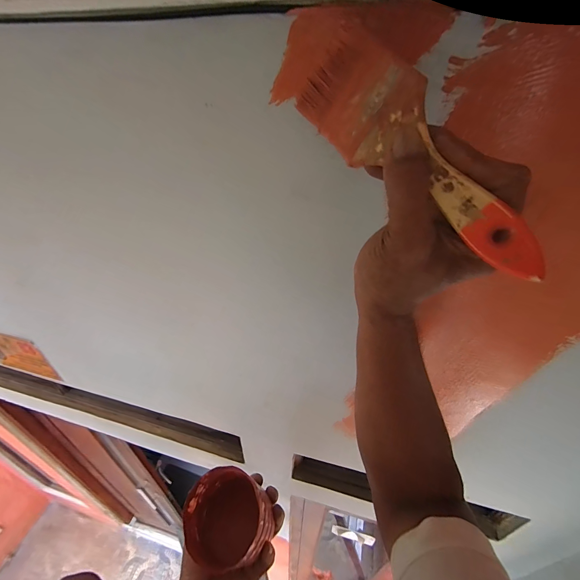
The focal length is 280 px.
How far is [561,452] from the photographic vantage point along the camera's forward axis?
0.63m

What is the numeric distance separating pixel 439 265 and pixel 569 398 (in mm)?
780

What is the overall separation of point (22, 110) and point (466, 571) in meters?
0.83

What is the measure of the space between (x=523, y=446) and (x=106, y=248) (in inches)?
48.31

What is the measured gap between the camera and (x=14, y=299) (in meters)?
0.69

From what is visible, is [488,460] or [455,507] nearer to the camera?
[455,507]

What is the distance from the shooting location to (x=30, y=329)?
2.396 ft

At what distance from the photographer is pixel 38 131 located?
1.705 ft

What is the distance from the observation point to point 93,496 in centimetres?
189.4

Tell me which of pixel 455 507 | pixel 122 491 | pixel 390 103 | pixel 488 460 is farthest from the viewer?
pixel 122 491

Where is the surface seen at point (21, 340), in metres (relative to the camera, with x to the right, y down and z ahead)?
(-0.670, 0.126, 0.696)

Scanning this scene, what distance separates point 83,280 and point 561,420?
125.5cm

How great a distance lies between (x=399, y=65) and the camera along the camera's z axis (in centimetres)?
17.2

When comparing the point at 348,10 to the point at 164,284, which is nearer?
the point at 348,10

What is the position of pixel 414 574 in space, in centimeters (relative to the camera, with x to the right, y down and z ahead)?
(10.2, 23.4, 22.9)

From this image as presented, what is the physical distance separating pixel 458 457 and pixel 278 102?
104.5cm

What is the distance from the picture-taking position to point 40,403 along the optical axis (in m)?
1.25

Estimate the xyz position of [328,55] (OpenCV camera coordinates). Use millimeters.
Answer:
(27, -163, 194)

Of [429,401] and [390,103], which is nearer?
[390,103]

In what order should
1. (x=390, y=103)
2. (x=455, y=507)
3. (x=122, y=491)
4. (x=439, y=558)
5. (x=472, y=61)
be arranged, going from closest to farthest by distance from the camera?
(x=390, y=103) → (x=472, y=61) → (x=439, y=558) → (x=455, y=507) → (x=122, y=491)

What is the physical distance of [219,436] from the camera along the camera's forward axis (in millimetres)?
776

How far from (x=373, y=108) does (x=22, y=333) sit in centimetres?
94.8

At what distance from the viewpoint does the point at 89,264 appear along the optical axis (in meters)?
0.76
